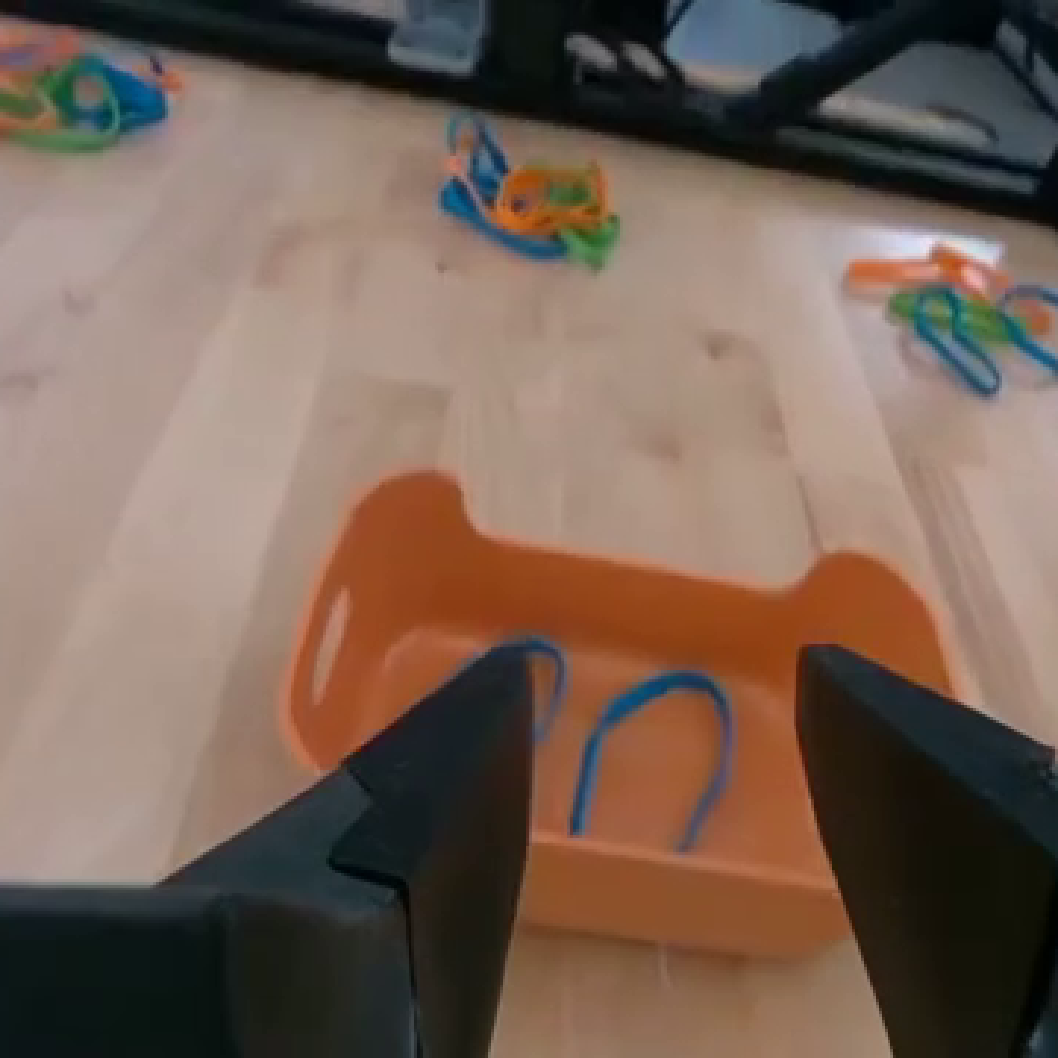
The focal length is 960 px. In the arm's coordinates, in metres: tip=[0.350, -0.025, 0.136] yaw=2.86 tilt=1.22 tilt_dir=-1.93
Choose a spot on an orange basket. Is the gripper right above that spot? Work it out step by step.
Orange basket: pixel (433, 589)
Where the gripper would land: below the picture
Offset right in the picture ≈ -0.031 m
Offset up in the picture ≈ 0.126 m
Picture right, in the arm's axes = (cos(yaw), sin(yaw)) = (cos(2.86), sin(2.86)) = (-0.961, 0.278)
Picture up, in the arm's axes = (-sin(yaw), cos(yaw)) = (-0.278, -0.961)
Move = offset right × picture right + offset up × picture up = -0.031 × (-0.961, 0.278) + 0.126 × (-0.278, -0.961) = (-0.005, -0.130) m
New position = tip + move = (0.350, -0.025) + (-0.005, -0.130) = (0.345, -0.155) m
Length of the move = √((-0.005)² + (-0.130)²) = 0.130 m
Lined up (within 0.02 m)? 0.130 ≥ 0.02, so no
